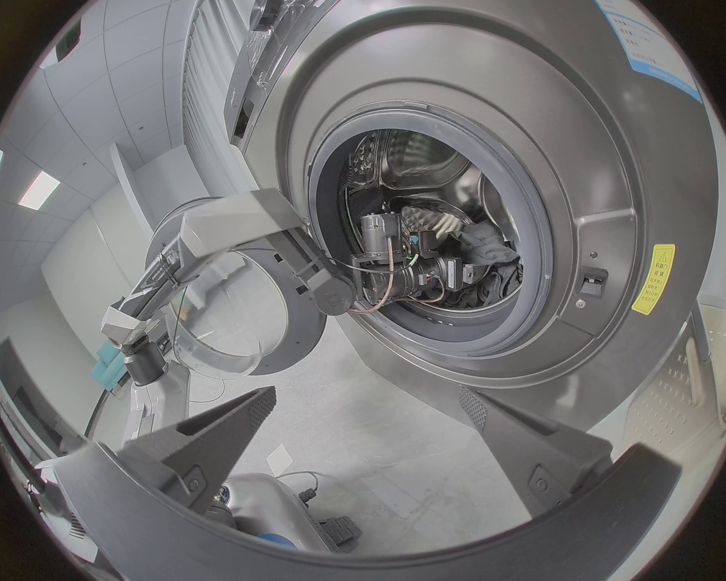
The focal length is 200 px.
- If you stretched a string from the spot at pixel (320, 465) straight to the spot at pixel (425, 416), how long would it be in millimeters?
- The 3D distance between the spot at pixel (320, 465) and the spot at pixel (425, 416) comes to 337 mm.
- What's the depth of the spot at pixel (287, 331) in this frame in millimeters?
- The z-distance from the camera to the spot at pixel (287, 331) is 415 mm.
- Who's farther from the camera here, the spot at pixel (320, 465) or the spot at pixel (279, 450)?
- Ranking the spot at pixel (320, 465) and the spot at pixel (279, 450) by depth, the farther comes out as the spot at pixel (279, 450).
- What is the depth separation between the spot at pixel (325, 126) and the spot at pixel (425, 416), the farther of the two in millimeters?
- Along the optical axis, the spot at pixel (425, 416) is offset behind the spot at pixel (325, 126) by 297 mm.
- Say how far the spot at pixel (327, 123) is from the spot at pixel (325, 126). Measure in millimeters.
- The segment joining the spot at pixel (327, 123) and the spot at pixel (325, 126) has a length of 6 mm.
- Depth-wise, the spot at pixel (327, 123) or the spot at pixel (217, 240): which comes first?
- Checking the spot at pixel (327, 123) against the spot at pixel (217, 240), the one with less depth is the spot at pixel (327, 123).
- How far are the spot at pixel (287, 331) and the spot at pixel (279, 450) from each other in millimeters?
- Measured in 3D, the distance from the spot at pixel (287, 331) to the spot at pixel (279, 450) is 472 mm.
